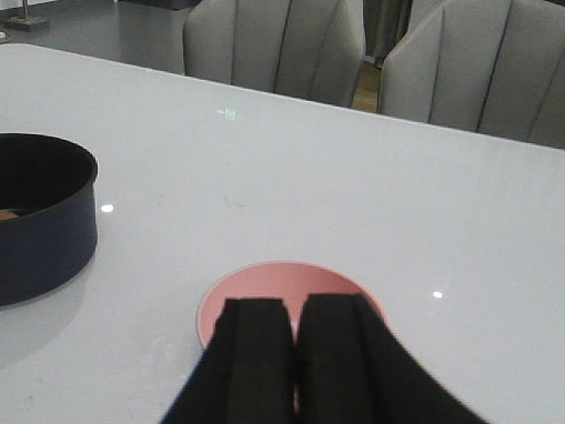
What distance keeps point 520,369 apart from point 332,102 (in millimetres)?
963

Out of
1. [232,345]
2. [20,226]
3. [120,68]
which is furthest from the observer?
[120,68]

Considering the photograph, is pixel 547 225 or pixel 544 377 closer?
pixel 544 377

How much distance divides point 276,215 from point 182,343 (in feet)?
0.721

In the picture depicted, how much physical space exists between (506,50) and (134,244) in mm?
1023

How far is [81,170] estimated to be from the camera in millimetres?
542

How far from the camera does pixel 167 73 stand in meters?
1.026

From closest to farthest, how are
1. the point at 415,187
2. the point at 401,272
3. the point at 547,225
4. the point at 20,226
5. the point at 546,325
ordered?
1. the point at 20,226
2. the point at 546,325
3. the point at 401,272
4. the point at 547,225
5. the point at 415,187

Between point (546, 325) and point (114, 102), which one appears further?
point (114, 102)

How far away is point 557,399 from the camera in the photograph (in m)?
0.426

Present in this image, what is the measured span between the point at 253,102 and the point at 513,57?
65.3 cm

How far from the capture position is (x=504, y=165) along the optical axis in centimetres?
79.2

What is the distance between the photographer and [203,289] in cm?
49.9

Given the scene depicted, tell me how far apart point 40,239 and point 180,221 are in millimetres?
173

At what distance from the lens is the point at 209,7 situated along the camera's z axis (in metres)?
1.355

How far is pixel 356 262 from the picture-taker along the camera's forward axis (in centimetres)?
55.6

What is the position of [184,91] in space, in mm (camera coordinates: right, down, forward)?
(-172, -212, 956)

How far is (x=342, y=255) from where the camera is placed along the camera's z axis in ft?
1.848

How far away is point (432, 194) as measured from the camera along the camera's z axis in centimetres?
69.6

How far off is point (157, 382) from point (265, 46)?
1.154 metres

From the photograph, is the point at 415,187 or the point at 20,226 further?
the point at 415,187

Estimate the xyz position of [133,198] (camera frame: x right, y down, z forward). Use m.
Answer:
(-0.170, -0.016, 0.626)

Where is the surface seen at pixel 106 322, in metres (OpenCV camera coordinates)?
(-0.144, 0.090, 0.452)
